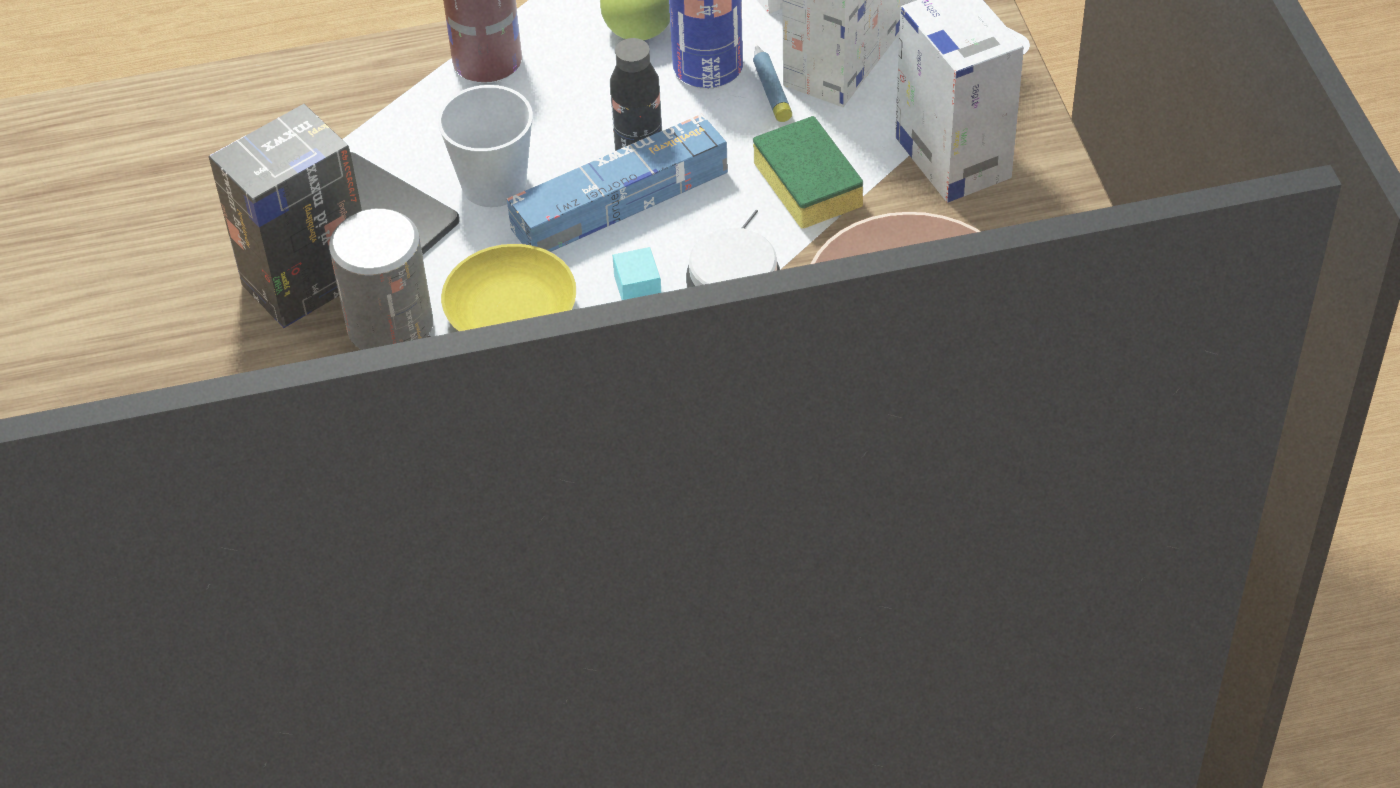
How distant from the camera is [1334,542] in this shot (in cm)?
296.7

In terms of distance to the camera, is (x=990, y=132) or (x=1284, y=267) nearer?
(x=1284, y=267)

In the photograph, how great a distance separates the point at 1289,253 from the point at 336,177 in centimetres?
78.1

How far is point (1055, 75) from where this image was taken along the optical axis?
3.51 meters

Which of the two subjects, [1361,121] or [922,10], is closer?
[1361,121]

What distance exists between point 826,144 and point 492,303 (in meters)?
0.33

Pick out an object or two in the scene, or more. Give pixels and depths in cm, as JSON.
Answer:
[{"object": "bowl", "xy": [506, 286], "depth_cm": 211.1}]

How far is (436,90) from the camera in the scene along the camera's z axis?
7.474 feet

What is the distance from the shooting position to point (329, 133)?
2.02 m

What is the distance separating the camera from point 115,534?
1.66 metres

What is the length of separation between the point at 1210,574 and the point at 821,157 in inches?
19.61

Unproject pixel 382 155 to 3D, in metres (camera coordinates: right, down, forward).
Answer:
(-0.289, -0.217, 2.225)

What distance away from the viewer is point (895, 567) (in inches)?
74.83

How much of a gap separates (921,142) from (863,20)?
0.429 ft

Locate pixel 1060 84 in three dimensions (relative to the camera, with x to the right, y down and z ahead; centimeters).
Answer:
(51.6, -44.3, 349.8)

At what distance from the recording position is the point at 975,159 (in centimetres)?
213.8

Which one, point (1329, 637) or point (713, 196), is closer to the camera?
point (713, 196)

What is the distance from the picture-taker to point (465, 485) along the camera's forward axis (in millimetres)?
1704
